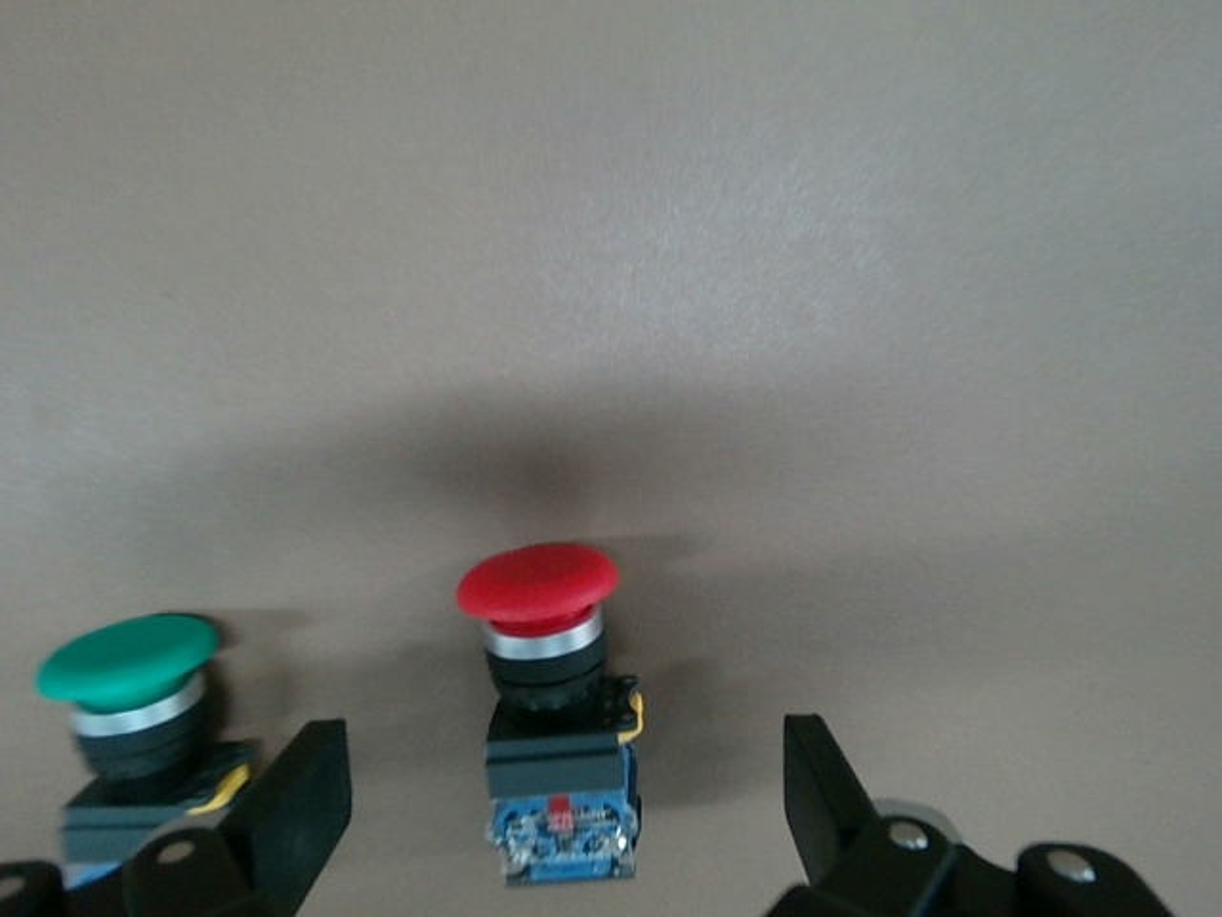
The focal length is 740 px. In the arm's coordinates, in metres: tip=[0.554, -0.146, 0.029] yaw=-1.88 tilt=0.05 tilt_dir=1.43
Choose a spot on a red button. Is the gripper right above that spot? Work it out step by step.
Red button: pixel (545, 711)
Where the gripper would land: (576, 685)
Error right in the image ≈ -0.008 m
Error up in the image ≈ -0.007 m
Image right, in the arm's axes = (cos(yaw), sin(yaw)) = (cos(-1.88), sin(-1.88)) = (-0.304, -0.953)
Image up, in the arm's axes = (-sin(yaw), cos(yaw)) = (0.953, -0.304)
Move = error right × image right + error up × image up = -0.008 × (-0.304, -0.953) + (-0.007) × (0.953, -0.304) = (-0.004, 0.010) m
New position = tip + move = (0.554, -0.146) + (-0.004, 0.010) = (0.550, -0.136) m
Length of the move = √((-0.004)² + 0.010²) = 0.011 m
Lined up (within 0.02 m)? 0.011 < 0.02, so yes
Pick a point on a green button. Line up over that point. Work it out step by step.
Green button: pixel (128, 736)
Where the gripper would land: (576, 685)
Error right in the image ≈ -0.112 m
Error up in the image ≈ -0.011 m
Image right, in the arm's axes = (cos(yaw), sin(yaw)) = (cos(-1.88), sin(-1.88)) = (-0.304, -0.953)
Image up, in the arm's axes = (-sin(yaw), cos(yaw)) = (0.953, -0.304)
Move = error right × image right + error up × image up = -0.112 × (-0.304, -0.953) + (-0.011) × (0.953, -0.304) = (0.024, 0.110) m
New position = tip + move = (0.554, -0.146) + (0.024, 0.110) = (0.578, -0.036) m
Length of the move = √(0.024² + 0.110²) = 0.113 m
Lined up before the move (within 0.02 m)? 0.113 ≥ 0.02, so no
